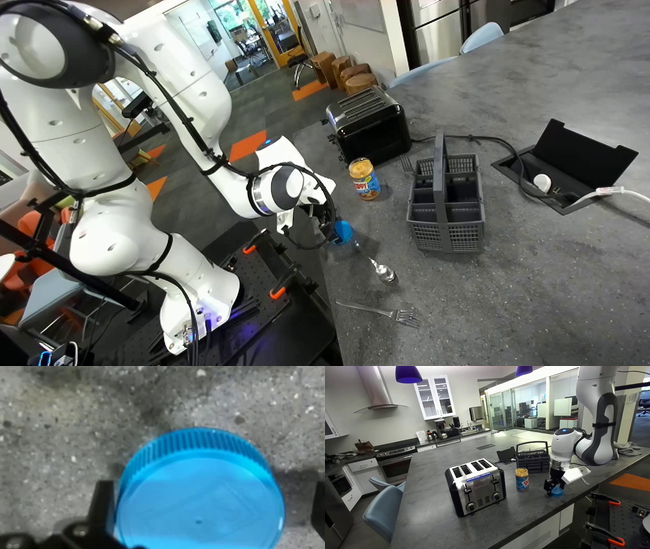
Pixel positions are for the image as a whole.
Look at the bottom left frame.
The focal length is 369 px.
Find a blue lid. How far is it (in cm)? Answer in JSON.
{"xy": [201, 505], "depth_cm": 14.6}
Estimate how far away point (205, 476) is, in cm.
14.2
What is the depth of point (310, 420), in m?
0.155
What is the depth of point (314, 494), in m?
0.169
